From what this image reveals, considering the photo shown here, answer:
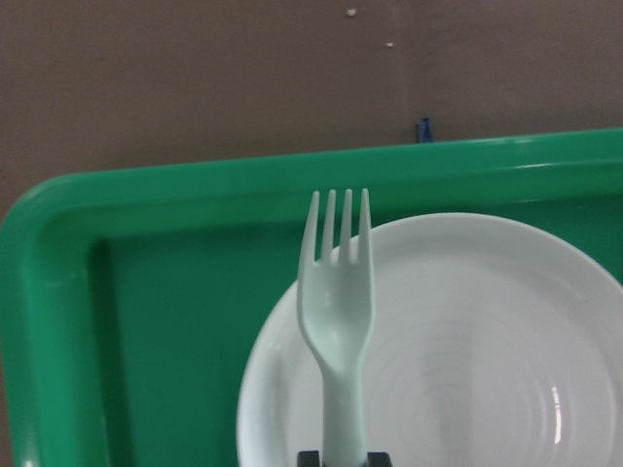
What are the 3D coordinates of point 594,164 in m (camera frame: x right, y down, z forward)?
(0.115, -0.029, 0.183)

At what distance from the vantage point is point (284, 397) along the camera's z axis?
201mm

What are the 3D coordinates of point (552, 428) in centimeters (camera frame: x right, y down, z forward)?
(10.9, 8.7, 20.3)

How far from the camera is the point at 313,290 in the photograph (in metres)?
0.155

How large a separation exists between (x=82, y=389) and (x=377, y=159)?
16.0 centimetres

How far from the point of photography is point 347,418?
13.5cm

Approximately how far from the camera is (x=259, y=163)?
7.10 inches

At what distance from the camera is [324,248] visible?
16.7 cm

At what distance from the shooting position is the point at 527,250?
197 mm

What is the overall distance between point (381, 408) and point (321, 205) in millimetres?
95

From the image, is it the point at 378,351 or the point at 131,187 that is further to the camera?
the point at 378,351

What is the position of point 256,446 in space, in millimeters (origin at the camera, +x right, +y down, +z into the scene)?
(-23, 89, 191)

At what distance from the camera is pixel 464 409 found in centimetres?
20.4

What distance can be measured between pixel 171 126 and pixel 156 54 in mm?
35

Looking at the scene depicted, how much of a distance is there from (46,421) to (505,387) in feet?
0.640

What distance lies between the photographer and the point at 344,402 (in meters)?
0.136

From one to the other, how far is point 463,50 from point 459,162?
71 millimetres

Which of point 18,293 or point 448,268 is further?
point 448,268

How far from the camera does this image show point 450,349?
0.205 metres

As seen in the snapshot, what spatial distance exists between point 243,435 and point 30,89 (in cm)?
18.6
